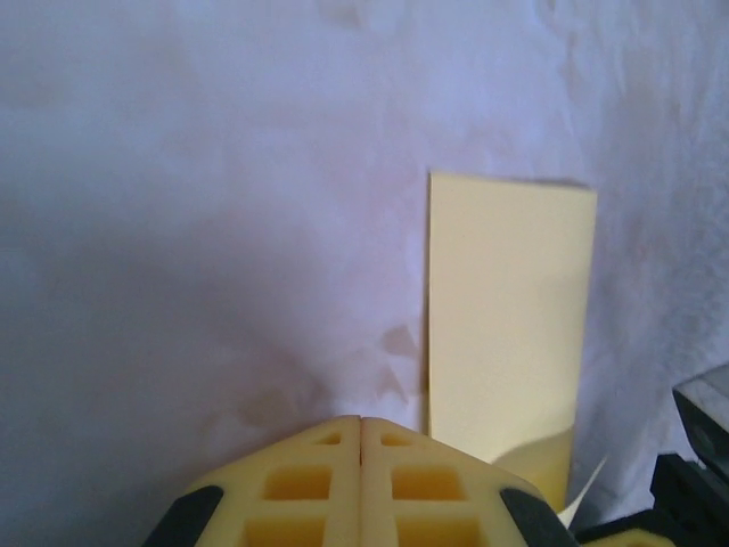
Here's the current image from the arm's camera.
[INFO] depth to the spot at pixel (305, 115): 83 millimeters.
[INFO] the spot at pixel (694, 89) distance to camera: 257 millimeters.
[INFO] the spot at pixel (638, 268) camera range: 224 millimeters.
[INFO] sensor-to-spot at pixel (137, 415) distance: 68 millimeters.
[INFO] estimated 3D distance, the spot at pixel (137, 415) to the spot at pixel (638, 268): 236 millimeters.
[INFO] distant one of the spot at pixel (456, 299), the spot at pixel (112, 34): The spot at pixel (456, 299).
[INFO] distance camera to the spot at pixel (292, 18): 79 millimeters.
